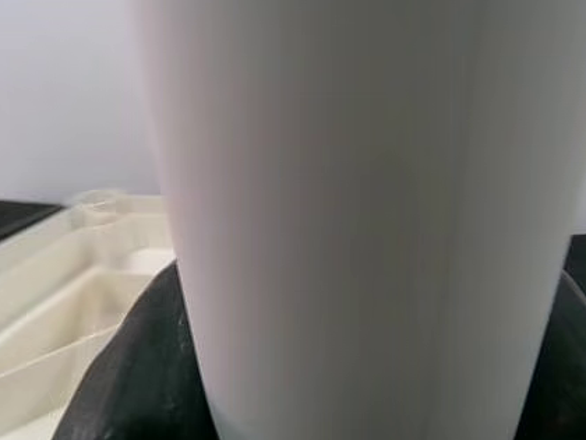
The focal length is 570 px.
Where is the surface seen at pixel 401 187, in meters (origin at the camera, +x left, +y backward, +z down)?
(-0.010, -0.050, -0.003)

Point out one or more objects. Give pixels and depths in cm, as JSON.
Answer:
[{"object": "leg", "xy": [392, 185], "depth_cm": 5.0}]

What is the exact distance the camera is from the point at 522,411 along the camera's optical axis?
61mm

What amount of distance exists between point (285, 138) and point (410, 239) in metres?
0.015

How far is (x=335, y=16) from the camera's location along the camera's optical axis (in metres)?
0.043

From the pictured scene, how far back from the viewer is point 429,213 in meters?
0.051

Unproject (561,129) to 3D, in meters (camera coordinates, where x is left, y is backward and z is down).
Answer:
(-0.024, -0.050, -0.008)

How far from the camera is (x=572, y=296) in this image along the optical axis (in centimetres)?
6.7

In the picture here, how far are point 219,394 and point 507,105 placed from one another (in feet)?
0.132

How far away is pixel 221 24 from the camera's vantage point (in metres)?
0.046

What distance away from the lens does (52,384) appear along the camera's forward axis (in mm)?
293

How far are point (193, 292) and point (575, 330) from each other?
0.139ft

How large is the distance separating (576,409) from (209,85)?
4.8 centimetres

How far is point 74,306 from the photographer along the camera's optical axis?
386 mm

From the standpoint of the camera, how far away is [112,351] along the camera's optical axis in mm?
63
